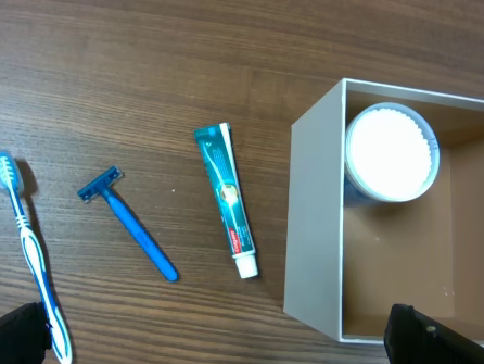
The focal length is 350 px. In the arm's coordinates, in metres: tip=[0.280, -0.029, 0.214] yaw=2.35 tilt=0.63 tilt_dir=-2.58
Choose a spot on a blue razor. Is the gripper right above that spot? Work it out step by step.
Blue razor: at (99, 188)
Going straight down, the gripper lands at: (178, 273)
Offset right in the image ≈ -0.070 m
Offset up in the image ≈ 0.072 m
Image right, in the arm's axes = (cos(yaw), sin(yaw)) = (cos(2.35), sin(2.35)) = (-0.703, 0.711)
Image up, in the arm's axes = (-sin(yaw), cos(yaw)) = (-0.711, -0.703)
Move = offset right · image right + offset up · image up = -0.070 · (-0.703, 0.711) + 0.072 · (-0.711, -0.703) = (-0.002, -0.100) m
New position = tip + move = (0.280, -0.029) + (-0.002, -0.100) = (0.278, -0.129) m
Distance to move = √((-0.002)² + (-0.100)²) = 0.100 m
Lined up (within 0.02 m)? 0.100 ≥ 0.02, so no
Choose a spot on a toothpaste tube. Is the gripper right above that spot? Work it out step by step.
Toothpaste tube: at (212, 136)
Going straight down, the gripper lands at: (178, 273)
Offset right in the image ≈ 0.028 m
Offset up in the image ≈ 0.126 m
Image right, in the arm's axes = (cos(yaw), sin(yaw)) = (cos(2.35), sin(2.35)) = (-0.703, 0.711)
Image up, in the arm's axes = (-sin(yaw), cos(yaw)) = (-0.711, -0.703)
Move = offset right · image right + offset up · image up = 0.028 · (-0.703, 0.711) + 0.126 · (-0.711, -0.703) = (-0.109, -0.069) m
New position = tip + move = (0.280, -0.029) + (-0.109, -0.069) = (0.171, -0.098) m
Distance to move = √((-0.109)² + (-0.069)²) = 0.129 m
Lined up (within 0.02 m)? 0.129 ≥ 0.02, so no
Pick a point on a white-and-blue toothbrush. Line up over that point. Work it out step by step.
White-and-blue toothbrush: at (4, 168)
Going straight down, the gripper lands at: (178, 273)
Offset right in the image ≈ -0.144 m
Offset up in the image ≈ 0.083 m
Image right, in the arm's axes = (cos(yaw), sin(yaw)) = (cos(2.35), sin(2.35)) = (-0.703, 0.711)
Image up, in the arm's axes = (-sin(yaw), cos(yaw)) = (-0.711, -0.703)
Move = offset right · image right + offset up · image up = -0.144 · (-0.703, 0.711) + 0.083 · (-0.711, -0.703) = (0.042, -0.161) m
New position = tip + move = (0.280, -0.029) + (0.042, -0.161) = (0.322, -0.190) m
Distance to move = √(0.042² + (-0.161)²) = 0.166 m
Lined up to begin with (within 0.02 m)? 0.166 ≥ 0.02, so no
